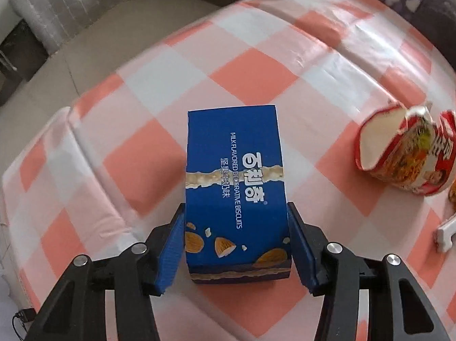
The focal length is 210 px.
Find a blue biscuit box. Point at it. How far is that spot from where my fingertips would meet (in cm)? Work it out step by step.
Where the fingertips would meet: pixel (236, 211), depth ~ 13.1 cm
Blue biscuit box: pixel (236, 231), depth ~ 10.1 cm
Ahead = object depth - fingertip depth = 10.1 - 13.1 = -3.0 cm
Right of the fingertips ~ 0.0 cm
Down from the fingertips ~ 0.3 cm
Straight-line distance = sqrt(ahead**2 + right**2 + down**2) = sqrt((-3.0)**2 + 0.0**2 + 0.3**2) = 3.0 cm
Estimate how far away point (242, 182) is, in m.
0.109
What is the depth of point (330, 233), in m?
0.123
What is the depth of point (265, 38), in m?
0.186
